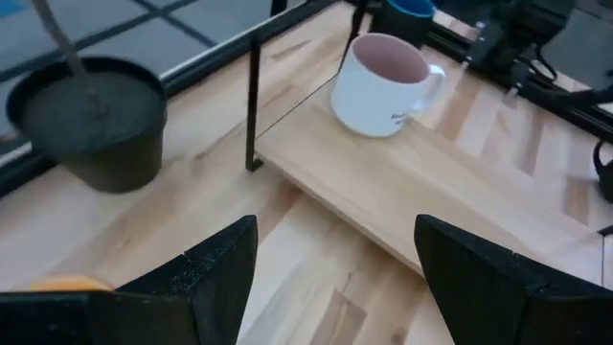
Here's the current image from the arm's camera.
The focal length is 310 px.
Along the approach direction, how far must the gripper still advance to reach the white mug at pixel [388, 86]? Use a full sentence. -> Measured along the approach axis, the fingertips are short of the white mug at pixel [388, 86] by 24.0 cm.
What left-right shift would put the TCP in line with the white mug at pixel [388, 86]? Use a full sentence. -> In the left-right direction, the white mug at pixel [388, 86] is displaced from the claw by 7.1 cm right.
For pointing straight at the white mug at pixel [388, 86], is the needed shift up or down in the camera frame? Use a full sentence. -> To point straight at the white mug at pixel [388, 86], the robot's hand shifts in its camera picture up.
